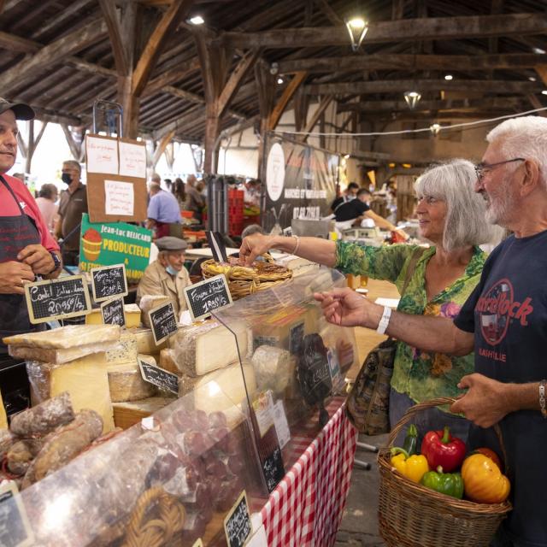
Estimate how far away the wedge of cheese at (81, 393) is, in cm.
135.4
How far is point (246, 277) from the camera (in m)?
2.061
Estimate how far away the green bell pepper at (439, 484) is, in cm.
141.8
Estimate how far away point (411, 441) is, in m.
1.614
